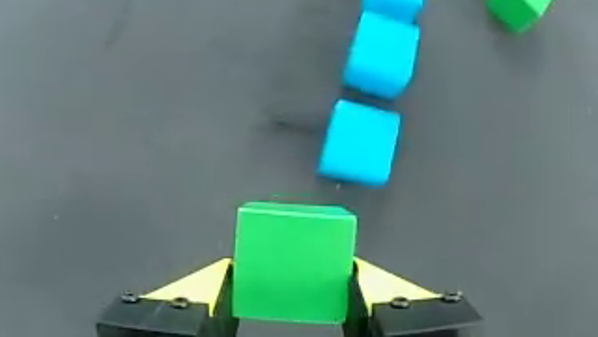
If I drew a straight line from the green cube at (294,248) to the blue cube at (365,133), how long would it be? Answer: 3.4 inches.
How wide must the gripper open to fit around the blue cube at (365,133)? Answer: 1.2 inches.
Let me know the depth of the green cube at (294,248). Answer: 4.0 inches.
